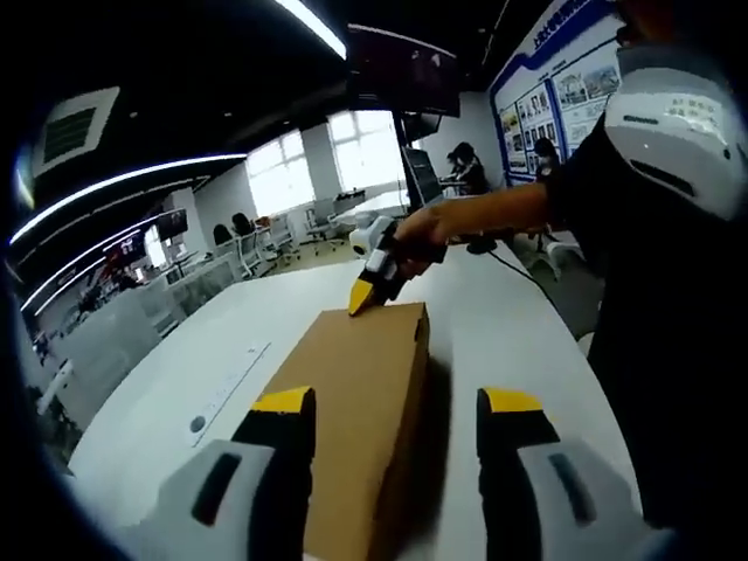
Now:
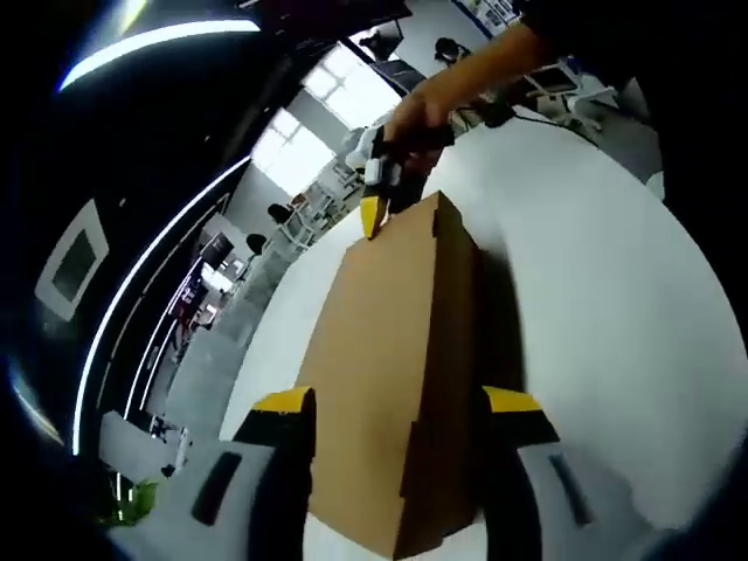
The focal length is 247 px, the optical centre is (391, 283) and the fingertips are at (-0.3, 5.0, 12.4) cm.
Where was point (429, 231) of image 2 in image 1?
[412, 335]
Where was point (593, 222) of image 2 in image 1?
[525, 361]
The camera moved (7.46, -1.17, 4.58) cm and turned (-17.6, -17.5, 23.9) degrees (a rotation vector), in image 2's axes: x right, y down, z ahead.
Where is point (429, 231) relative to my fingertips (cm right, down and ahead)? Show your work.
Match in image 1: (412, 335)
Lens distortion: small
With the camera's turn undone = (412, 335) rotated by (17.6, 17.5, -23.9) degrees = (495, 230)
Parallax in x = 495 - 429 = 66 px
Pixels from centre = 495 - 391 = 104 px
Depth = (focal length * move right - pixels from centre * move ahead) / parallax = (247 * 7.46 - 104 * 4.58) / 66 = (1842.62 - 476.32) / 66 = 1366.3 / 66 = 20.7 cm
Right of the camera = (x - centre x) * depth / focal length = (429 - 391) * 20.7 / 247 = 3.2 cm
Down from the camera = (y - centre y) * depth / focal length = (231 - 283) * 20.7 / 247 = -4.4 cm
Offset = (right, down, depth) - fingertips = (3.2, -4.4, 20.7) - (-0.3, 5.0, 12.4) = (3.5, -9.4, 8.3) cm
Is that point where the fingertips would close? no
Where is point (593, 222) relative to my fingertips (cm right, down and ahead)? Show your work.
Match in image 1: (525, 361)
Lens distortion: too large to triangulate
Depth ≈ 18.3 cm
Right of the camera ≈ 20.6 cm
Down from the camera ≈ -6.2 cm
Offset = (right, down, depth) - fingertips = (20.6, -6.2, 18.3) - (-0.3, 5.0, 12.4) = (20.9, -11.2, 5.9) cm
Is that point where the fingertips would close? no
